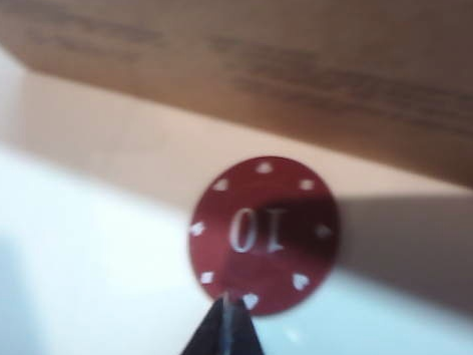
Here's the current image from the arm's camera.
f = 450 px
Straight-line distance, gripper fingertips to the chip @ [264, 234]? 2.0 cm.
